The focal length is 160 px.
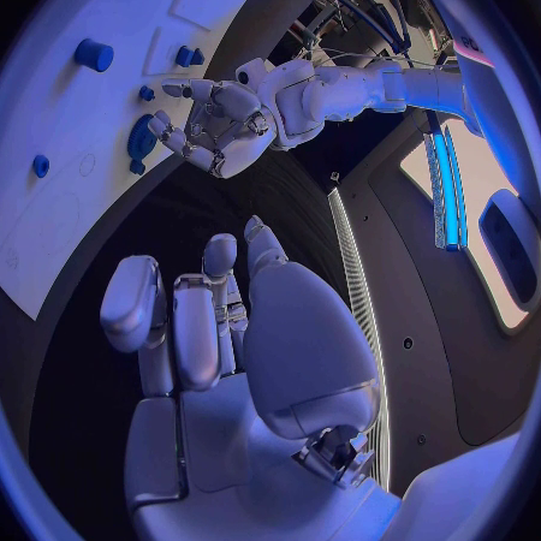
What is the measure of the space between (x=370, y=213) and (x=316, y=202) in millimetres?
807

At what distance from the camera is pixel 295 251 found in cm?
140.4

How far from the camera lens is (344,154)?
2.522 metres

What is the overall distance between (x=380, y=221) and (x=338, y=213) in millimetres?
849

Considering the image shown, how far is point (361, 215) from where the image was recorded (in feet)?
7.072

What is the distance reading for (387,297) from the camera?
1463mm

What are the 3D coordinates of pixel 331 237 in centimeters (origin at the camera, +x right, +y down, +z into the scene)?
(85.4, -37.3, 217.5)

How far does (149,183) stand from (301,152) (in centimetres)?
281.5

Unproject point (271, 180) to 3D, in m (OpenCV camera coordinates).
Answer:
(0.011, -0.735, 1.565)

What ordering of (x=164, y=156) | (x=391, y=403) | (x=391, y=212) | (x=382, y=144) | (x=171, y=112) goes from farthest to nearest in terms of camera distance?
(x=382, y=144), (x=391, y=212), (x=391, y=403), (x=164, y=156), (x=171, y=112)

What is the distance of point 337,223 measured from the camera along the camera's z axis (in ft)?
8.332

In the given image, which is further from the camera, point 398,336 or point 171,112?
point 398,336

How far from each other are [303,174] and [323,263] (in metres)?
1.337

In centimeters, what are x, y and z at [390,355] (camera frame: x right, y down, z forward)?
(115.5, 63.8, 122.7)

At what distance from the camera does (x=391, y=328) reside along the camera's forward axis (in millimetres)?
1313

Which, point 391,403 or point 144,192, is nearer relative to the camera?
point 144,192

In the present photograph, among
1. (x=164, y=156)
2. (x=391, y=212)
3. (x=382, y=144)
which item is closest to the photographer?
(x=164, y=156)

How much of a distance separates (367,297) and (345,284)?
329 millimetres

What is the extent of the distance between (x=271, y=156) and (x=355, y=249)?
1.479 meters

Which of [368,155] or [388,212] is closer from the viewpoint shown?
[388,212]

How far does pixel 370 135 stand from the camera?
2.272 m

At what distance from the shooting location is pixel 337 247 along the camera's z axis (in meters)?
2.221

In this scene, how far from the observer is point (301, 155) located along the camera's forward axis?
256.8 centimetres
